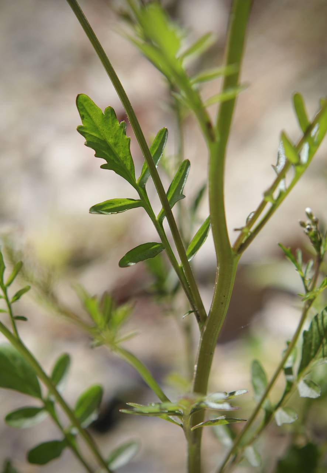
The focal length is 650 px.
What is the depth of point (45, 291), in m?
0.166
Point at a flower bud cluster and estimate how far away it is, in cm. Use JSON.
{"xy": [312, 230], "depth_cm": 12.8}
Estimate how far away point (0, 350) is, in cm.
15.9
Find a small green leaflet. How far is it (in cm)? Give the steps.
Position in the image: (106, 137)
Edges: (80, 94), (134, 186)
Size in the image = sqrt((134 - 80)^2 + (186 - 94)^2) = 107 px
Physical size ≈ 1.9 cm
Distance from the camera = focal length * physical size / size in the image = 650 * 1.9 / 107 = 11.5 cm
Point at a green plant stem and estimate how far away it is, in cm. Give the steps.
Position in the image: (217, 215)
Edges: (198, 470), (237, 0)
Size in the image = sqrt((237 - 198)^2 + (470 - 0)^2) = 472 px
Physical size ≈ 7.7 cm
Distance from the camera = focal length * physical size / size in the image = 650 * 7.7 / 472 = 10.6 cm
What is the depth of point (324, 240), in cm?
13.0
